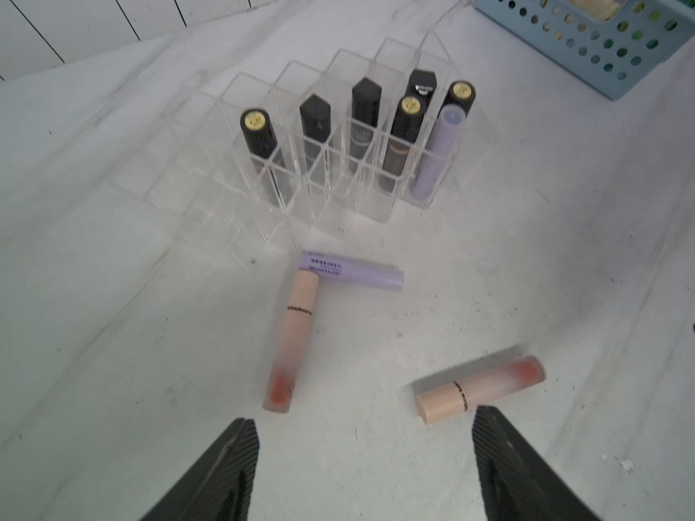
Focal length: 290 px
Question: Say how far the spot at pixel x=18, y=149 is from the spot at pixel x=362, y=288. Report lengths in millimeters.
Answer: 313

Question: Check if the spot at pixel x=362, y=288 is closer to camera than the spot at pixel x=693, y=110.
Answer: yes

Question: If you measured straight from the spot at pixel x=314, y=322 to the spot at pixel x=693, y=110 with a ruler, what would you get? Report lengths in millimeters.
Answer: 438

